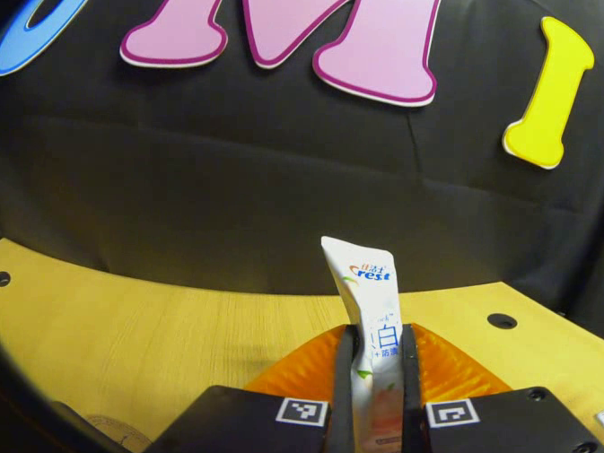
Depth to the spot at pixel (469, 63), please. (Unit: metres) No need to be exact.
The spot at pixel (469, 63) is at a depth of 0.25 metres.
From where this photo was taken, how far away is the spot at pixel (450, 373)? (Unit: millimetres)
The depth of the spot at pixel (450, 373) is 83 millimetres.
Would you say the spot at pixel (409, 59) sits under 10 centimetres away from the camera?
no
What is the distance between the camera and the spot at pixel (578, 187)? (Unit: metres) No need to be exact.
Relative to the camera, the spot at pixel (578, 187) sits at a depth of 0.37 metres.
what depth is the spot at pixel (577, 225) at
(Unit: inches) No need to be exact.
The depth of the spot at pixel (577, 225) is 16 inches.
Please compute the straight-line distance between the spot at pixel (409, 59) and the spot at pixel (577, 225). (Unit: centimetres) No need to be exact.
Going straight from the spot at pixel (409, 59) to the spot at pixel (577, 225) covers 56 centimetres.
